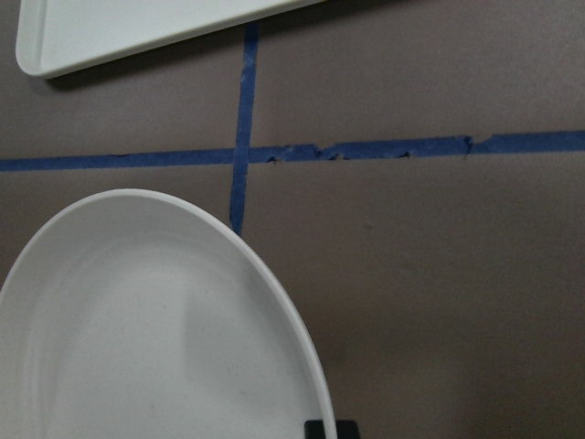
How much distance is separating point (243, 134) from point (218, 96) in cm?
3.4

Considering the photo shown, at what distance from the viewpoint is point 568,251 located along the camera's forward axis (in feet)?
0.611

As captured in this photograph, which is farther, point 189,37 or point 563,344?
point 189,37

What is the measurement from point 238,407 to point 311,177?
123 millimetres

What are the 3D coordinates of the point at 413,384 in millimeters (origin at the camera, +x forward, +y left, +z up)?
(202, -57, -80)

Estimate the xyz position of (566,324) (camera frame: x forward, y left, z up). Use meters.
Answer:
(0.183, -0.118, -0.046)

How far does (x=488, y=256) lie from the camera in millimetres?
198

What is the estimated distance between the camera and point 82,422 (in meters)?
0.219

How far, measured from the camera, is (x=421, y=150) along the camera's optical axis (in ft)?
0.710

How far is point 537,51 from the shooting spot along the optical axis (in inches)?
7.99

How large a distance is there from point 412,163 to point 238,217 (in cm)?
10.4

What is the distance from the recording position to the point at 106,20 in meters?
0.315

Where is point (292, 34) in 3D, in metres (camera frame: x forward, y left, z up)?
(0.255, 0.001, 0.111)

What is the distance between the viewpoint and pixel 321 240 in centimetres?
23.0

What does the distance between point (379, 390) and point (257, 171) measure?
136 millimetres

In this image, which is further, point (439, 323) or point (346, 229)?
point (346, 229)

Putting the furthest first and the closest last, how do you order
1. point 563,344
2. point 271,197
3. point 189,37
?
point 189,37 → point 271,197 → point 563,344

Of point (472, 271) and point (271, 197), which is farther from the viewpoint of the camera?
point (271, 197)

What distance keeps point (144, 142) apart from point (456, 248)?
0.683 feet

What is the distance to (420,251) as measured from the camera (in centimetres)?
21.0

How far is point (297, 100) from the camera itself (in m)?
0.248

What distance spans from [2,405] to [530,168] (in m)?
0.292

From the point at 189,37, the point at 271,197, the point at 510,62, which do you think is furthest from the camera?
the point at 189,37
